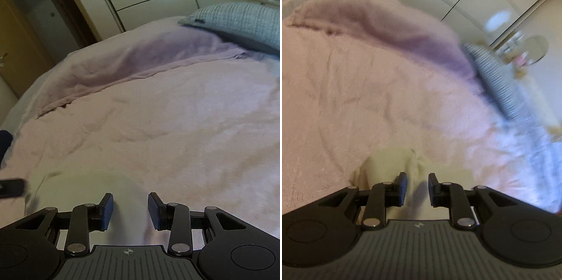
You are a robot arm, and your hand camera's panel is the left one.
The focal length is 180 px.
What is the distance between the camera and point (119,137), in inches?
That's 13.0 inches.

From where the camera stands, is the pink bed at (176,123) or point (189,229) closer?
That would be point (189,229).

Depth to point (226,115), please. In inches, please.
10.9 inches.

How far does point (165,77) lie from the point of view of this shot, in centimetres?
Its depth is about 42.4 centimetres.

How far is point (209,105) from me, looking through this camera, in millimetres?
Somewhere near 307 millimetres.

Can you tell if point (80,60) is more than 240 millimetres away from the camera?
yes

